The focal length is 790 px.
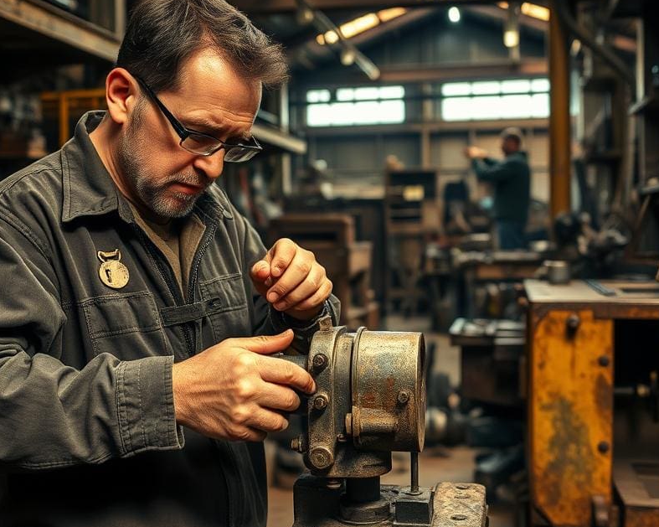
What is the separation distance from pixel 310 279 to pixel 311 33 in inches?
425

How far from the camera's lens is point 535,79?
13.5 m

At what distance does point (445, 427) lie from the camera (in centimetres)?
439

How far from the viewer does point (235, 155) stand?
142 centimetres

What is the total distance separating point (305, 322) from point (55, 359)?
1.44ft

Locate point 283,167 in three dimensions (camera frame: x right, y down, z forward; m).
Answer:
(-0.68, -1.42, 11.56)

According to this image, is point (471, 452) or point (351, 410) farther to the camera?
point (471, 452)

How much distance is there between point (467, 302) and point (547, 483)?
20.0 ft

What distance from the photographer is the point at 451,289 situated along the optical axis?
342 inches

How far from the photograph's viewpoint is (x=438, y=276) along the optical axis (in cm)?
923

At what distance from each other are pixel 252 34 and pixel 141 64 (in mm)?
190

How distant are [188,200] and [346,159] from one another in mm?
13233

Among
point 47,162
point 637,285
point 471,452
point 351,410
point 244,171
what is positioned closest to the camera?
point 351,410

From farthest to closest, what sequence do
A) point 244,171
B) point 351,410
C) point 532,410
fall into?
point 244,171
point 532,410
point 351,410

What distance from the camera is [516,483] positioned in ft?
10.2

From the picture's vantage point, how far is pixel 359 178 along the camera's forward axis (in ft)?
46.7

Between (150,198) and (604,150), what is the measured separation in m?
5.75

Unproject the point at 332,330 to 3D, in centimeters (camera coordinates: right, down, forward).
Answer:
(0, 9, 111)

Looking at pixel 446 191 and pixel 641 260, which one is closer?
pixel 641 260

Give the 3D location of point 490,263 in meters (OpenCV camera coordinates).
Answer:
(1.15, 0.00, 5.62)

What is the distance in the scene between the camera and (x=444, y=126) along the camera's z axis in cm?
1382

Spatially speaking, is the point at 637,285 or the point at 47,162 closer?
the point at 47,162

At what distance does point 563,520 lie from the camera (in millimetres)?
1979
